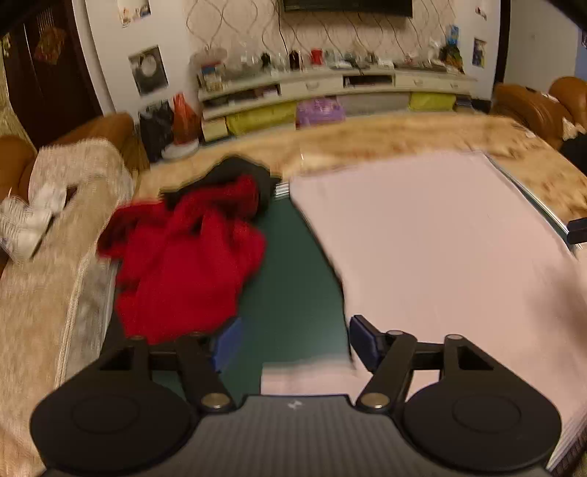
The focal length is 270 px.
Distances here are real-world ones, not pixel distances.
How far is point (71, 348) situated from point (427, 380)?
0.768 meters

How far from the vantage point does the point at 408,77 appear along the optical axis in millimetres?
1764

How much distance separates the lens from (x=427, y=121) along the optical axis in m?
0.726

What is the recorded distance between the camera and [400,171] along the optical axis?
0.501 m

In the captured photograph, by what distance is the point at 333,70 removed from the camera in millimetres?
1676

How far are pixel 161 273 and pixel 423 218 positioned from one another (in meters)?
0.397

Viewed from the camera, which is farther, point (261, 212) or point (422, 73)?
point (422, 73)

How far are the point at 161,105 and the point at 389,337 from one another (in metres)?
2.205

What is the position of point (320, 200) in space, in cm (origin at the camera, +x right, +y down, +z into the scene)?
(4.1, -8.8, 45.6)

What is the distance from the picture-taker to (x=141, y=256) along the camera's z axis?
0.347 meters

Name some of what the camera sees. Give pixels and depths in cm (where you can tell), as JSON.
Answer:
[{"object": "pale pink garment", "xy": [433, 235], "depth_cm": 38.5}, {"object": "red garment", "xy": [183, 257], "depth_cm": 33.0}, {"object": "beige throw", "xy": [48, 235]}, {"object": "black garment", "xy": [239, 173], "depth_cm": 39.5}, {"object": "dark green mat", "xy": [290, 279], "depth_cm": 35.6}]

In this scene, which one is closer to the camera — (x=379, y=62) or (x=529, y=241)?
(x=529, y=241)

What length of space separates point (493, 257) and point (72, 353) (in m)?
0.929

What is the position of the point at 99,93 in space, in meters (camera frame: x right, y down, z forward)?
(-1.563, -1.261, 1.459)

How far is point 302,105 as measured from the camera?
4.592 ft

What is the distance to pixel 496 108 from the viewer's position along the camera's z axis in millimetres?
1343

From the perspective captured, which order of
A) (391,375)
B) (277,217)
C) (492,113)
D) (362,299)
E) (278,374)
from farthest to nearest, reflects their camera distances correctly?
1. (492,113)
2. (277,217)
3. (362,299)
4. (278,374)
5. (391,375)

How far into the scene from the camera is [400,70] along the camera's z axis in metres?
1.717
